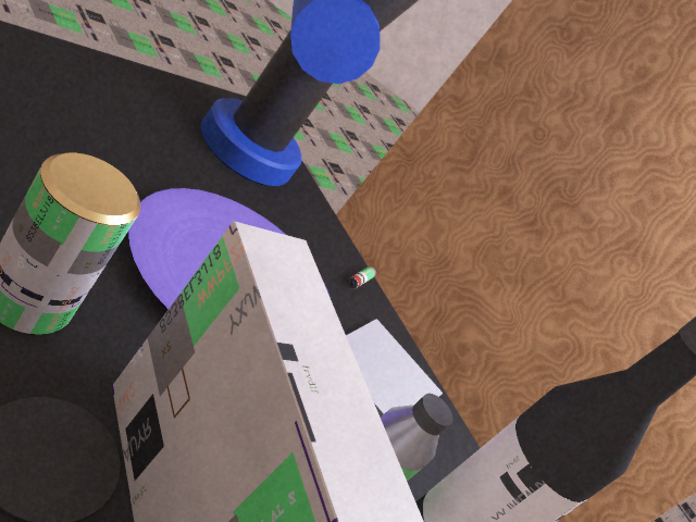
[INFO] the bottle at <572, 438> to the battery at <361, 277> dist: 382 millimeters
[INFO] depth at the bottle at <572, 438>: 486 millimeters
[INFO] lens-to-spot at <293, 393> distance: 370 millimeters
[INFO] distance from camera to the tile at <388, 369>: 745 millimeters
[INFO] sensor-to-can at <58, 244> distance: 468 millimeters
